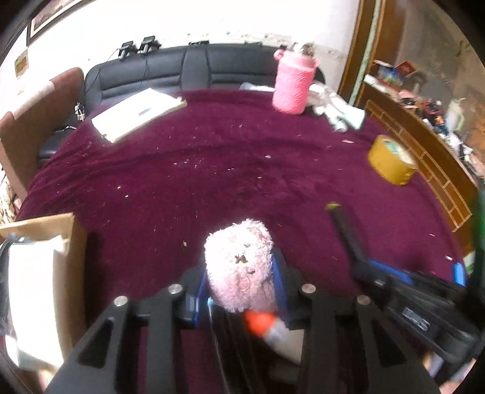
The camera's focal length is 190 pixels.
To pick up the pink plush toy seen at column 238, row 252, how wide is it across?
roughly 36 millimetres
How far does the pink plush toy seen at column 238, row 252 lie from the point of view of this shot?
roughly 102 millimetres
